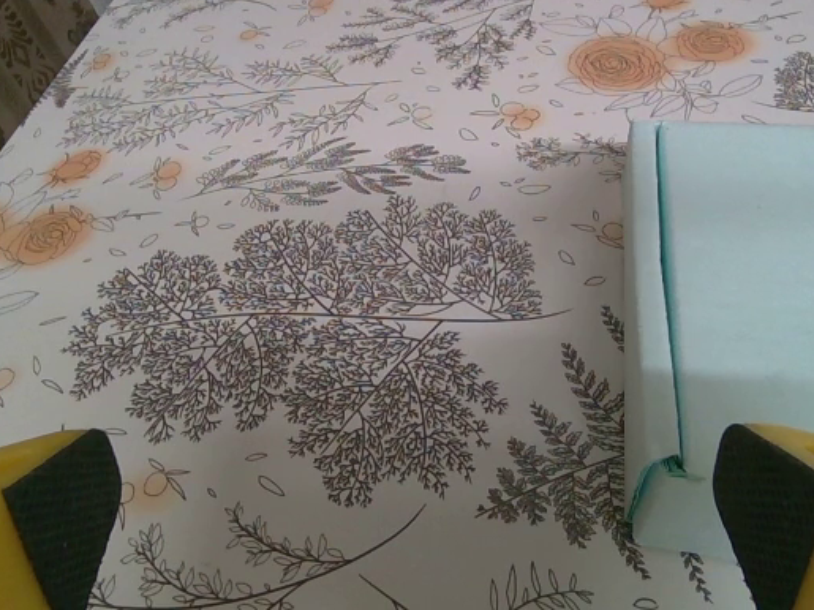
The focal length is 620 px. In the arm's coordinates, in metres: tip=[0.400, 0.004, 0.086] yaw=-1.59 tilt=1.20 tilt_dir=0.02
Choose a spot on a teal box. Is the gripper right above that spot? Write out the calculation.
Teal box: pixel (776, 310)
Spot straight below the gripper: (449, 577)
Error right in the image ≈ 0.076 m
Error up in the image ≈ 0.037 m
Image right, in the arm's axes = (cos(yaw), sin(yaw)) = (cos(-1.59), sin(-1.59)) = (-0.019, -1.000)
Image up, in the arm's axes = (-sin(yaw), cos(yaw)) = (1.000, -0.019)
Move = error right × image right + error up × image up = 0.076 × (-0.019, -1.000) + 0.037 × (1.000, -0.019) = (0.036, -0.077) m
Target = tip + move = (0.400, 0.004) + (0.036, -0.077) = (0.436, -0.073) m
Distance to move = √(0.036² + (-0.077)²) = 0.085 m
Lined up (within 0.02 m)? 0.085 ≥ 0.02, so no
